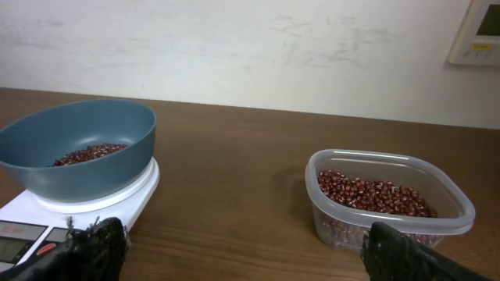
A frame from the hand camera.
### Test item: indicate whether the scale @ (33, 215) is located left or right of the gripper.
Left.

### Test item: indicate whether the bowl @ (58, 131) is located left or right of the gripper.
Left.

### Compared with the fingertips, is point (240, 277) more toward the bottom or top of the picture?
Bottom.

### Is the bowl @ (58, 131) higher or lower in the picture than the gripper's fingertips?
Higher.

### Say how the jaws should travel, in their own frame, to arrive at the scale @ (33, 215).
Left: 24.1 cm; down: 12.4 cm; forward: 14.8 cm.

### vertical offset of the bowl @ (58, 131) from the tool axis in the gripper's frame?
Down: 6.1 cm.

